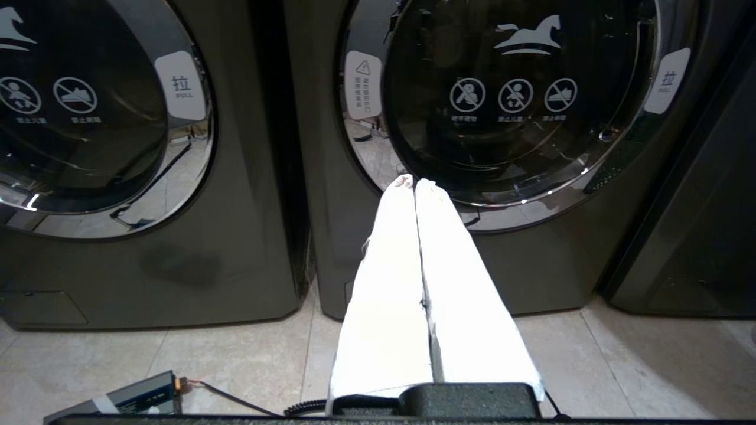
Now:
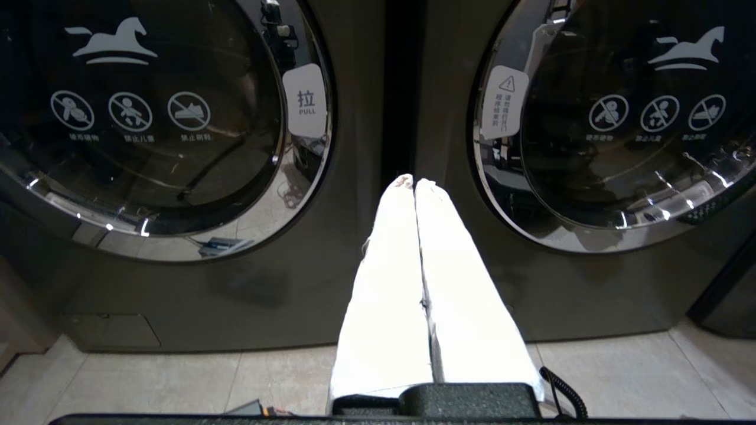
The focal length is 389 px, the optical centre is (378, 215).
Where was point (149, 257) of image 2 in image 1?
[60, 235]
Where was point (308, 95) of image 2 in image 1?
[182, 80]
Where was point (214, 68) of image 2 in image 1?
[92, 54]
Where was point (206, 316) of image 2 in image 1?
[127, 293]
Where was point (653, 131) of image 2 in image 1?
[513, 112]
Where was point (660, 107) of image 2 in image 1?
[514, 89]
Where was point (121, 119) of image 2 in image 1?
[11, 102]
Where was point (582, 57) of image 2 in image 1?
[431, 42]
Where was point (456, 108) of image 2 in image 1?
[322, 91]
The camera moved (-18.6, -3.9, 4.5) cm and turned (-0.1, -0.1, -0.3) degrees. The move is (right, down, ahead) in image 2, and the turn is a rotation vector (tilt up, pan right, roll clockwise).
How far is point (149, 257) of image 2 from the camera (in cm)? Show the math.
In image 1: (60, 235)
Lens distortion: small
With the camera's turn undone = (60, 235) rotated by (0.1, 0.1, 0.3) degrees = (61, 233)
Shift in x = 61 − 149 = -88 px
Pixels from centre = 61 − 378 = -317 px
Depth = (focal length × move right − pixels from centre × move ahead) / shift = (389 × (-18.6) − (-317) × 4.5) / (-88) = (-7235.4 − (-1426.5)) / (-88) = -5808.9 / (-88) = 66.0 cm
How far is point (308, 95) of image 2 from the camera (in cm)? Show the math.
In image 1: (182, 80)
Lens distortion: small
With the camera's turn undone = (182, 80) rotated by (0.1, 0.1, 0.3) degrees = (183, 78)
Shift in x = 183 − 308 = -125 px
Pixels from centre = 183 − 378 = -195 px
Depth = (focal length × move right − pixels from centre × move ahead) / shift = (389 × (-18.6) − (-195) × 4.5) / (-125) = (-7235.4 − (-877.5)) / (-125) = -6357.9 / (-125) = 50.9 cm
